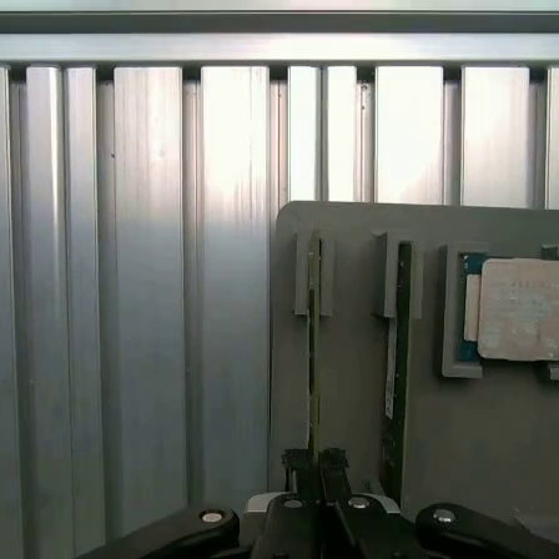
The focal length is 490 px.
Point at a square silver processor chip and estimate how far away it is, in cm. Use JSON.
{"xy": [528, 293], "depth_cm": 20.6}
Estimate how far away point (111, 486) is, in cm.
23.2
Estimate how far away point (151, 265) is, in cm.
22.7
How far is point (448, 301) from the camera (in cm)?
20.9
